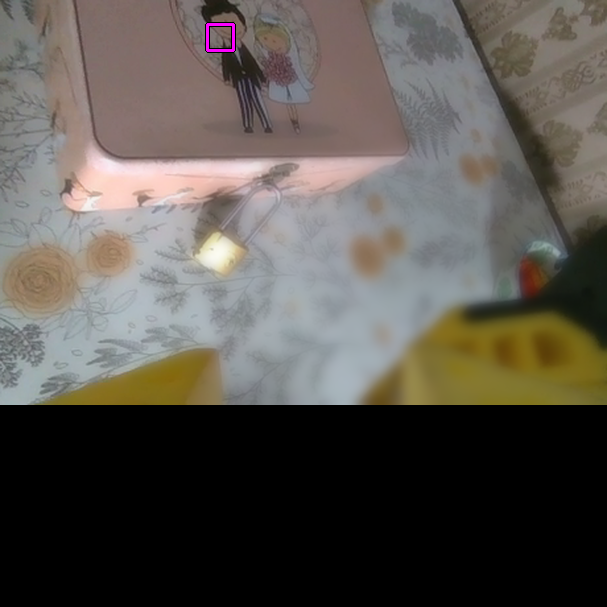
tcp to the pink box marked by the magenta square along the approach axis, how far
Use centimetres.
approximately 26.8 centimeters
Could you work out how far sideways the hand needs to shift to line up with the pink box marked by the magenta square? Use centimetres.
left 5.6 centimeters
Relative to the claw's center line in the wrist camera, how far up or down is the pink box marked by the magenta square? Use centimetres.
up 1.2 centimeters
